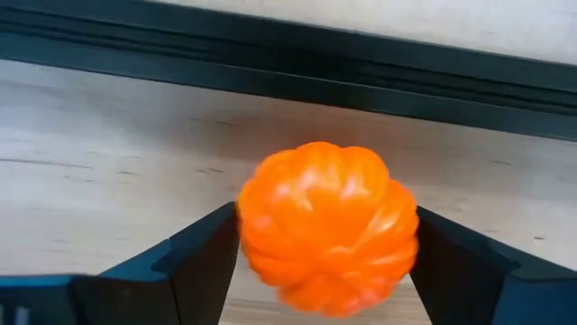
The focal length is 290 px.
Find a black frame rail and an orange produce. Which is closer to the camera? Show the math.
Black frame rail: pixel (297, 62), depth ≈ 9.7 cm
Orange produce: pixel (325, 225), depth ≈ 7.6 cm
Comparison: 7.6 < 9.7
Answer: orange produce
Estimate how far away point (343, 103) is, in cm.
10.0
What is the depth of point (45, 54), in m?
0.095
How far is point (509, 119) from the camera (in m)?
0.102
